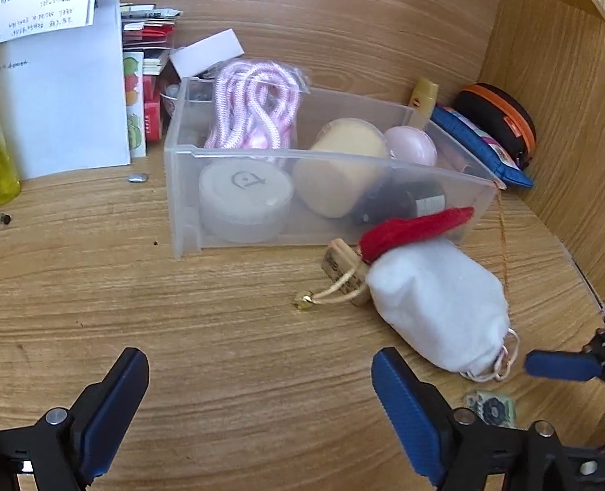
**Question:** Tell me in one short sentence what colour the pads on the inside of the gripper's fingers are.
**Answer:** The pads on the gripper's fingers are dark blue.

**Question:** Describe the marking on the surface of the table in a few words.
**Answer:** Brown wood grain

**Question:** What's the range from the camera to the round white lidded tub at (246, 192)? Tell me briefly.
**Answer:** The camera is separated from the round white lidded tub at (246, 192) by 17.2 centimetres.

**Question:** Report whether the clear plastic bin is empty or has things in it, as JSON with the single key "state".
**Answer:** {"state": "has things in it"}

